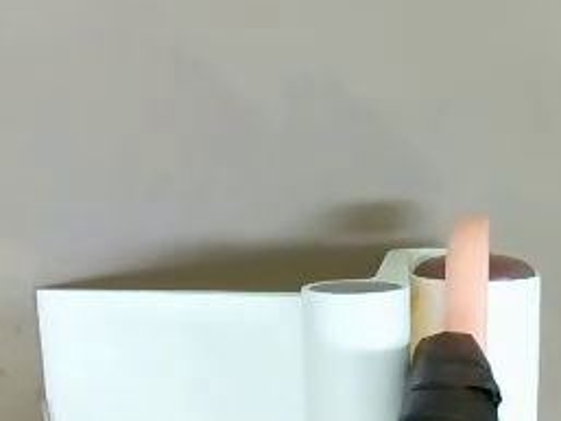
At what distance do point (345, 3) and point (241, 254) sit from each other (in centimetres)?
9.6

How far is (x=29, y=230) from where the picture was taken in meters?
0.227

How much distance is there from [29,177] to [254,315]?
0.081 meters

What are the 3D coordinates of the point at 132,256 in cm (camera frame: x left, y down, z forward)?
(4.6, 1.3, 24.1)

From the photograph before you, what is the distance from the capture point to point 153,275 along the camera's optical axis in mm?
245

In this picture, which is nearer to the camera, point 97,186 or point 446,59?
point 97,186

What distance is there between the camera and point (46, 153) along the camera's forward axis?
0.752 ft

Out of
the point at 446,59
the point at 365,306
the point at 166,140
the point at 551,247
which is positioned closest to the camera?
the point at 365,306

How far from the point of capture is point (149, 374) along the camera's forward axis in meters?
0.213

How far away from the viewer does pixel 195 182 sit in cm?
25.1

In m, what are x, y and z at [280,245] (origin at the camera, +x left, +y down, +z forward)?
(0.000, 0.012, 0.265)

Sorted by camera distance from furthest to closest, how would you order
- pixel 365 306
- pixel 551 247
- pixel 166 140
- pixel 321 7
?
pixel 551 247 > pixel 321 7 > pixel 166 140 > pixel 365 306

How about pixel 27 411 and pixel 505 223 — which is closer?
pixel 27 411

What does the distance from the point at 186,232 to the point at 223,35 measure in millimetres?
64

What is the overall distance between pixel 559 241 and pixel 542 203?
0.019m

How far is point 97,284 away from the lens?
23.6cm

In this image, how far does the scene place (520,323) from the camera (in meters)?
0.233

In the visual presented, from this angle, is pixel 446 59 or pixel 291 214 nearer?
pixel 291 214

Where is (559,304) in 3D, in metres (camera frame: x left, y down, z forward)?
(-0.120, 0.039, 0.326)

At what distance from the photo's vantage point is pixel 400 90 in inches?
11.25

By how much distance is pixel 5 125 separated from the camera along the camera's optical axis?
0.224 metres

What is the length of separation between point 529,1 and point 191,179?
0.166 m
